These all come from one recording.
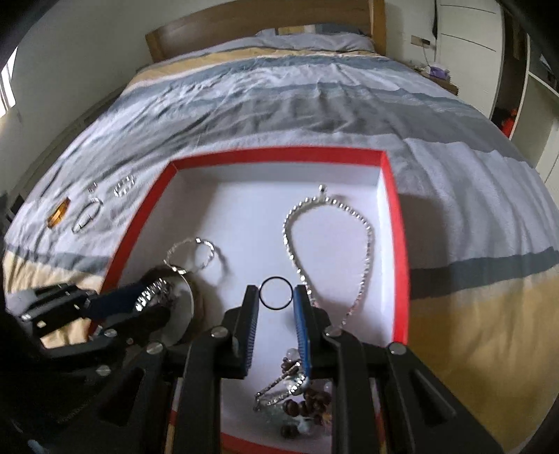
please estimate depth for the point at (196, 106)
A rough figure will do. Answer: 41 centimeters.
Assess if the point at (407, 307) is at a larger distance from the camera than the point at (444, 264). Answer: No.
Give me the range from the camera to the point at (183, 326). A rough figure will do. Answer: Maybe 13 centimeters.
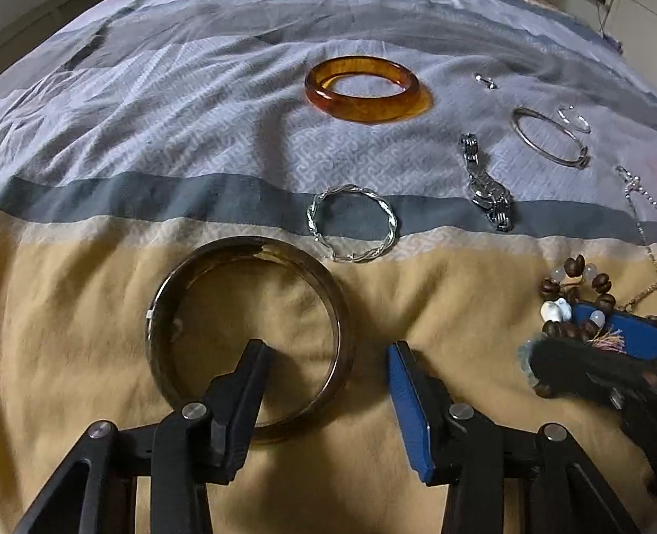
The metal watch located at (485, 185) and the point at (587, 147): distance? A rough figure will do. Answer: Just about 14 centimeters.
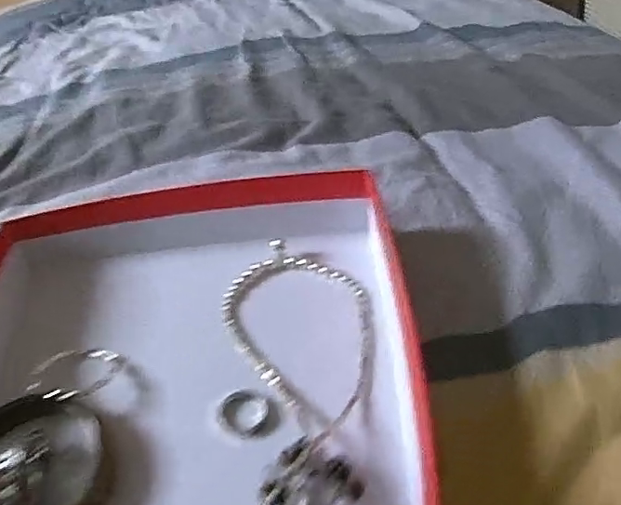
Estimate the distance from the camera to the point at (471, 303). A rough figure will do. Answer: It's about 27 centimeters away.
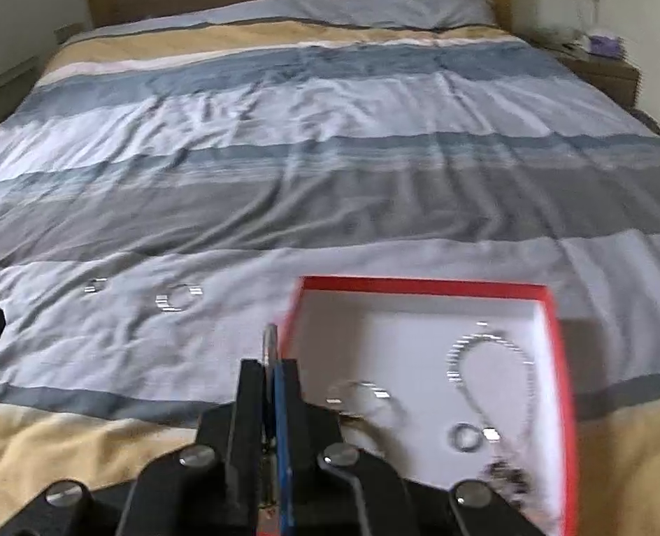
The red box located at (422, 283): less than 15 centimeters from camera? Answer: No.
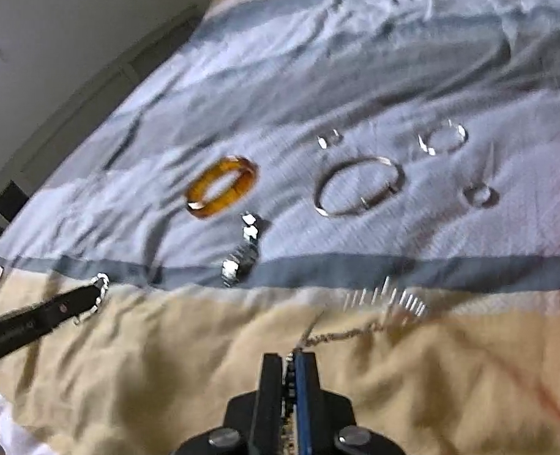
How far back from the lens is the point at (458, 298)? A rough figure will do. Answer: That's 18 centimeters.
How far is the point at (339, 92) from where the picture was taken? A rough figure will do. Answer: Depth: 40 centimeters.
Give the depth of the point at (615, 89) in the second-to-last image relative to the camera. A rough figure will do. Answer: I'd estimate 135 centimeters.
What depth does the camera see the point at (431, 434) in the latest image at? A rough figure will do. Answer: Its depth is about 14 centimeters.
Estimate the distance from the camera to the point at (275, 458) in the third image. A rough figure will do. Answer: 21 centimeters from the camera.
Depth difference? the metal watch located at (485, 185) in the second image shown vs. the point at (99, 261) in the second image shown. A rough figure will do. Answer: Around 4 centimeters, I think.
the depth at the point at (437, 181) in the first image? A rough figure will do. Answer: 17 centimeters.
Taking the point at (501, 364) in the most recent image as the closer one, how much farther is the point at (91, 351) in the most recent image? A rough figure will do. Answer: 15 centimeters more distance.
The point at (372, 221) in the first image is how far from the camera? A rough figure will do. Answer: Looks like 16 centimeters.
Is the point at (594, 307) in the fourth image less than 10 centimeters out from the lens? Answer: No.
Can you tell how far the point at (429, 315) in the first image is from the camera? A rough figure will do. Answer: Roughly 11 centimeters.
